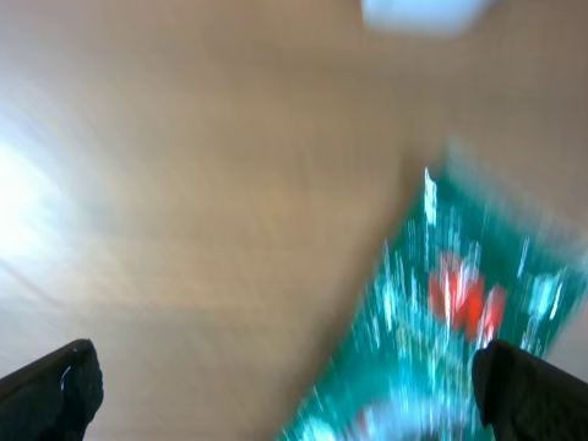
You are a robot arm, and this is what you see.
What depth would a depth sensor at the camera report for the surface at column 444, row 348? A rough figure will do. Say it as you would aloud.

Two hundred forty-six millimetres.

What depth would a depth sensor at the camera report for the surface at column 371, row 153? A rough figure will do. Say it as you would aloud.

Two hundred sixty-three millimetres.

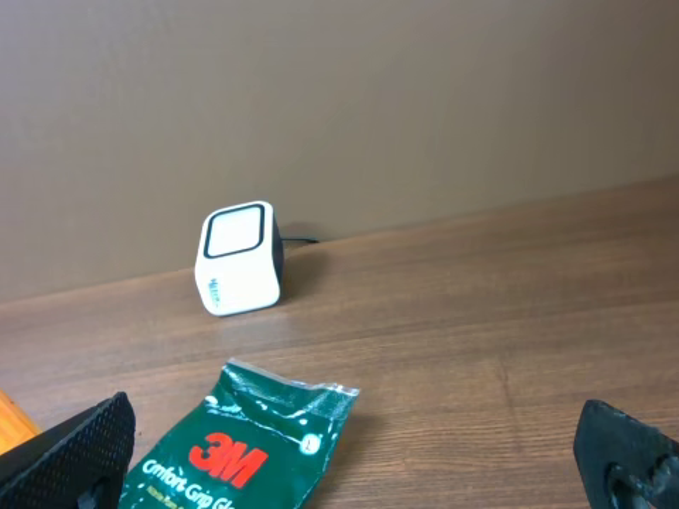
What depth would a depth sensor at the camera report for the surface at column 630, row 396? A rough figure will do. Say it as you would aloud.

Two hundred ninety-six millimetres.

What depth would a depth sensor at the camera report for the surface at column 376, row 306? A rough figure will do. Say it as you would aloud.

Four hundred sixty-six millimetres.

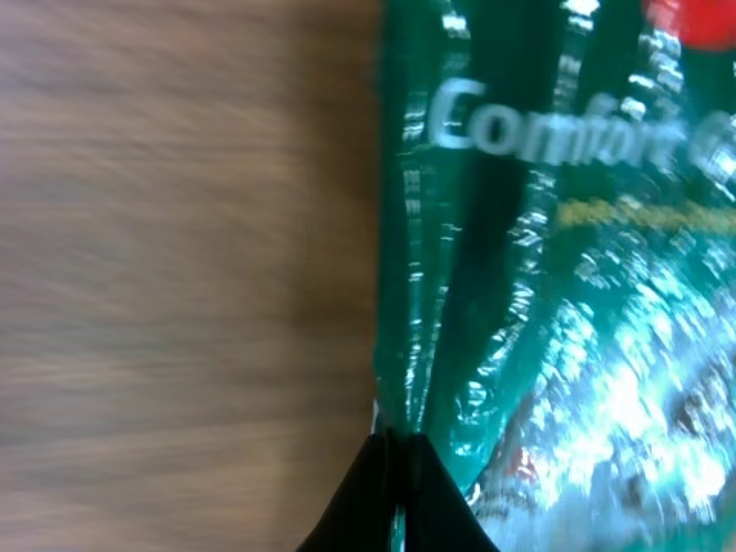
What depth would a depth sensor at the camera report for the surface at column 295, row 124? A rough figure will do. Say it as you would aloud.

Eighty-three millimetres.

What depth would a depth sensor at the camera report for the surface at column 442, row 410? A rough figure will do. Say it as you would aloud.

One hundred six millimetres.

